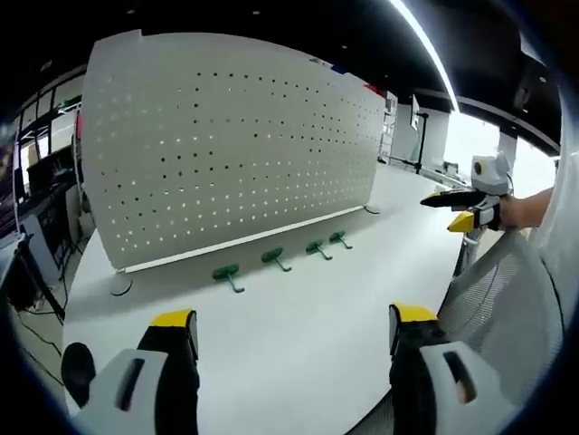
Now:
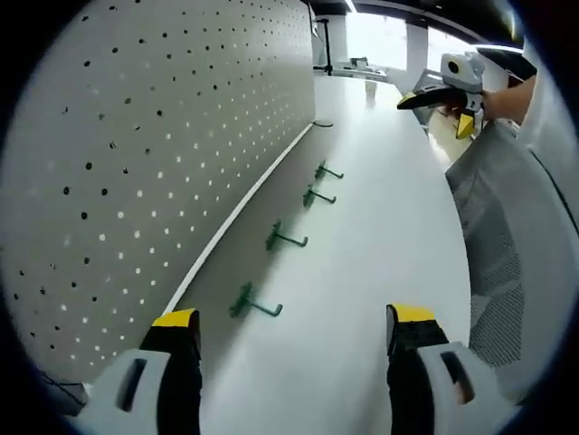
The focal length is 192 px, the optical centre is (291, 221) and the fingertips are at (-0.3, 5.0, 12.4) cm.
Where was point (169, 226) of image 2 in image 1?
[217, 211]
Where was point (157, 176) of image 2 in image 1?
[225, 182]
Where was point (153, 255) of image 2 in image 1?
[199, 219]
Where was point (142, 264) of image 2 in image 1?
[190, 218]
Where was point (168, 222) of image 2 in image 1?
[218, 209]
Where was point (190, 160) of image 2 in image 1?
[247, 185]
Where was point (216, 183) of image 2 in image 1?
[258, 208]
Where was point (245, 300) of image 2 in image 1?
[227, 275]
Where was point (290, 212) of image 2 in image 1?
[294, 251]
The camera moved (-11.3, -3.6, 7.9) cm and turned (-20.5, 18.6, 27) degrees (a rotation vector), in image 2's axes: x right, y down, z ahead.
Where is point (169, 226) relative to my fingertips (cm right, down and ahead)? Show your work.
In image 1: (217, 211)
Lens distortion: too large to triangulate
Depth by eye ≈ 16.8 cm
Right of the camera ≈ -12.6 cm
Down from the camera ≈ 0.5 cm
From the fingertips = (right, down, depth) − fingertips = (-12.6, 0.5, 16.8) − (-0.3, 5.0, 12.4) = (-12.3, -4.5, 4.4) cm
If I closed now, would that point be between the fingertips? no
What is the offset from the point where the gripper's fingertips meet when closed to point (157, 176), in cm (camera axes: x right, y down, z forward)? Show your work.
In image 1: (225, 182)
Lens distortion: too large to triangulate
Depth by eye ≈ 14.0 cm
Right of the camera ≈ -12.2 cm
Down from the camera ≈ -4.1 cm
From the fingertips = (right, down, depth) − fingertips = (-12.2, -4.1, 14.0) − (-0.3, 5.0, 12.4) = (-11.9, -9.1, 1.6) cm
If I closed now, would that point be between the fingertips? no
